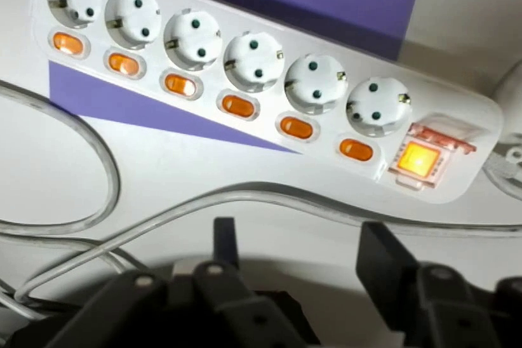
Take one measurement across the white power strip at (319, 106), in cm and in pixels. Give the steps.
Actual span: about 31.2 cm
Edge pixels: (31, 2), (482, 165)
Span in the image = sqrt((482 - 31)^2 + (165 - 2)^2) = 480 px
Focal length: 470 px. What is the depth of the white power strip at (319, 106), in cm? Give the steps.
Distance from the camera = focal length * actual span / span in the image = 470 * 31.2 / 480 = 30.6 cm
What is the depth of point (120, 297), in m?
0.111
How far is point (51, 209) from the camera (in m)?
0.422
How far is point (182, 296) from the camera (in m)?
0.123
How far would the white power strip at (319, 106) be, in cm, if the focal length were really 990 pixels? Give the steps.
Distance from the camera = focal length * actual span / span in the image = 990 * 31.2 / 480 = 64.3 cm
